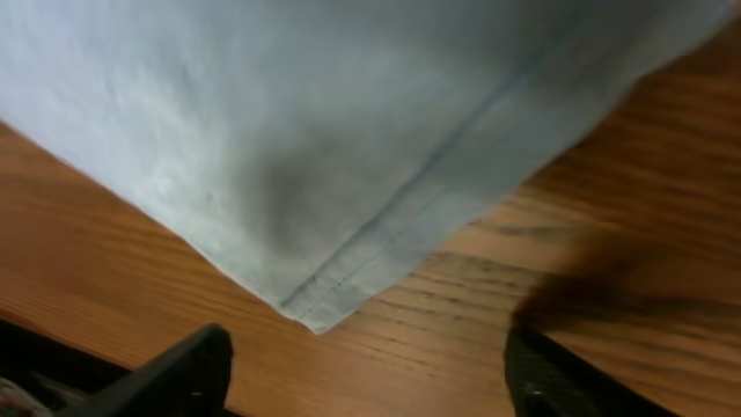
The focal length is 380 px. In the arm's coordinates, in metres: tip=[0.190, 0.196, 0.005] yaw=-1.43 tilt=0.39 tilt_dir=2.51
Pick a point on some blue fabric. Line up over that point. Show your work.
Blue fabric: pixel (317, 127)
Where the gripper would land: (382, 294)
Offset right in the image ≈ -0.015 m
Offset up in the image ≈ 0.050 m
Image right, in the arm's axes = (cos(yaw), sin(yaw)) = (cos(-1.43), sin(-1.43)) = (0.140, -0.990)
Image up, in the arm's axes = (-sin(yaw), cos(yaw)) = (0.990, 0.140)
Move = offset right × image right + offset up × image up = -0.015 × (0.140, -0.990) + 0.050 × (0.990, 0.140) = (0.047, 0.022) m
Target = tip + move = (0.190, 0.196) + (0.047, 0.022) = (0.237, 0.218) m
Distance to move = √(0.047² + 0.022²) = 0.052 m
Lined up already (within 0.02 m)? 0.052 ≥ 0.02, so no
